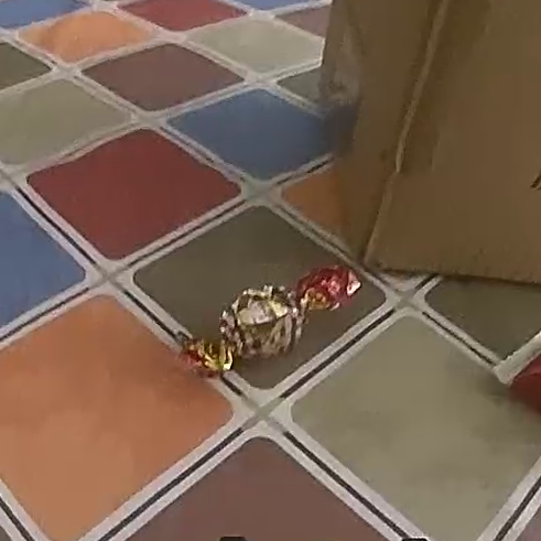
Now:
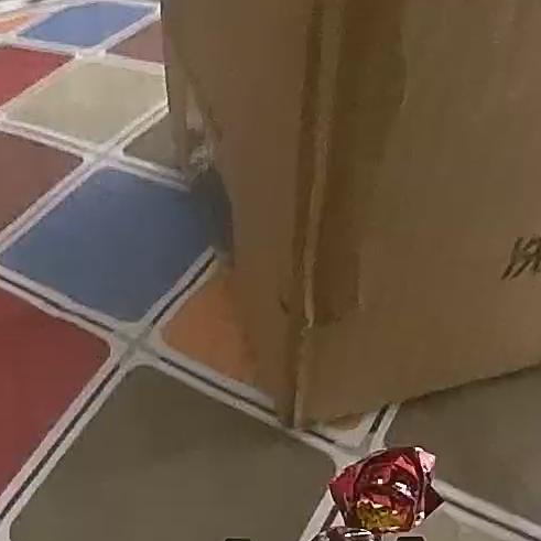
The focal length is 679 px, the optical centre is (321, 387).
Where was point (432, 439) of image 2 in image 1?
[460, 306]
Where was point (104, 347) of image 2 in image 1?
[236, 189]
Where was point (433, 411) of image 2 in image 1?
[466, 291]
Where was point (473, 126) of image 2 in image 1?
[525, 61]
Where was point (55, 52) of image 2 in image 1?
[233, 6]
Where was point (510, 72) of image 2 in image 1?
out of view
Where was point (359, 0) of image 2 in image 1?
out of view
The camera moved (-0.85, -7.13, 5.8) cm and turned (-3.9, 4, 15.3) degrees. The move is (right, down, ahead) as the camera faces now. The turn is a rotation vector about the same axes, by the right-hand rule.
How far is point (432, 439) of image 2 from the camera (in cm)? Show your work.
Same point in image 1: (460, 306)
Lens distortion: small
Without the rotation = (460, 306) rotated by (3.9, -4, -15.3) degrees = (381, 233)
Parallax in y = 233 - 439 = -206 px
Pixels from centre = 233 - 387 = -154 px
Depth = (focal length · move down - pixels from centre · move ahead) / parallax = (679 · (-7.13) - (-154) · 5.8) / (-206) = (-4841.27 - (-893.2)) / (-206) = -3948.07 / (-206) = 19.2 cm
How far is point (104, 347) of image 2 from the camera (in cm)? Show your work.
Same point in image 1: (236, 189)
Lens distortion: too large to triangulate
Depth ≈ 20.1 cm
